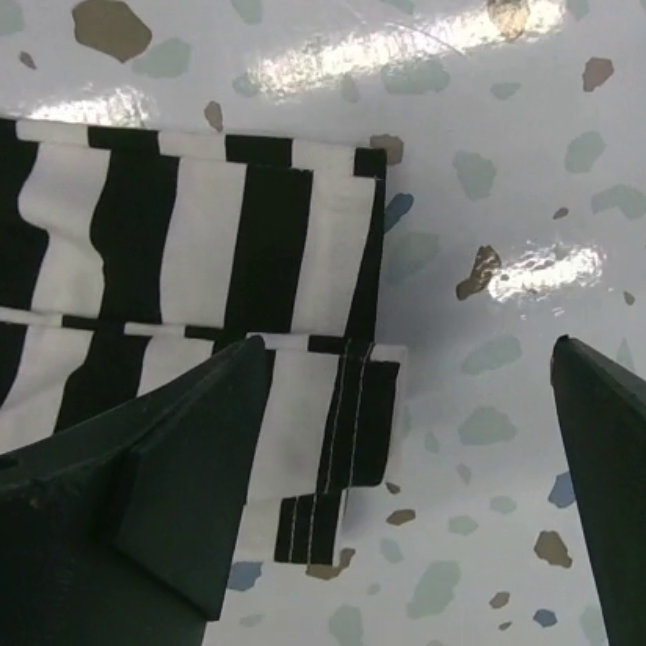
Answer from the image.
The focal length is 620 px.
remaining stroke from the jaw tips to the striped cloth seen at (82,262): 0.040 m
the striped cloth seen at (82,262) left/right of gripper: Left
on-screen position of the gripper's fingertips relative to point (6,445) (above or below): Above
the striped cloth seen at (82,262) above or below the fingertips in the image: Above
